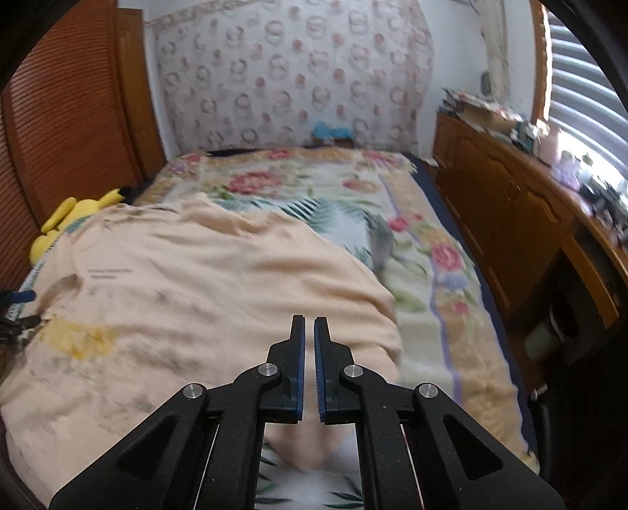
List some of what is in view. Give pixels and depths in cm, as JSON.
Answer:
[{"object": "patterned headboard", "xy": [290, 79], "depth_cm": 150.6}, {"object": "wooden dresser", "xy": [510, 204], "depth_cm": 85.3}, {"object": "flowered blanket", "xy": [423, 243], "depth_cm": 67.3}, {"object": "beige T-shirt", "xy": [196, 298], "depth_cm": 20.4}]

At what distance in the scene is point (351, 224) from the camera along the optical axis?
0.934 ft

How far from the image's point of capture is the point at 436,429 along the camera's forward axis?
4.6 centimetres

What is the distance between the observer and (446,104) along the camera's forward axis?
138.4 cm

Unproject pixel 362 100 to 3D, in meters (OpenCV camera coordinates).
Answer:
(0.435, -1.264, 1.574)

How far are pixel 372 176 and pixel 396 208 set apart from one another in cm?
28.6

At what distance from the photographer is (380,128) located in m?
1.703

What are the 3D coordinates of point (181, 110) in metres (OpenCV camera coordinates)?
(-1.140, -1.362, 1.656)

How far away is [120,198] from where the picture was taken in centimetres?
70.5

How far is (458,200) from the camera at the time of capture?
1.428m

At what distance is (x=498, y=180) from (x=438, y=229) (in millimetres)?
686

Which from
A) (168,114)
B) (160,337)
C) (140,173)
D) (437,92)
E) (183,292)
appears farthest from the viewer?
(168,114)

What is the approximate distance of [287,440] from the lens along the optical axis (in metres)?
0.119

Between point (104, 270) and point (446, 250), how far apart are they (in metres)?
0.809

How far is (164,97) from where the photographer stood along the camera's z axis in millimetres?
1546

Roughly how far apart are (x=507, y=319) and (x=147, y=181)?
204.4 cm

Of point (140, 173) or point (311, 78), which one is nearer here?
point (140, 173)
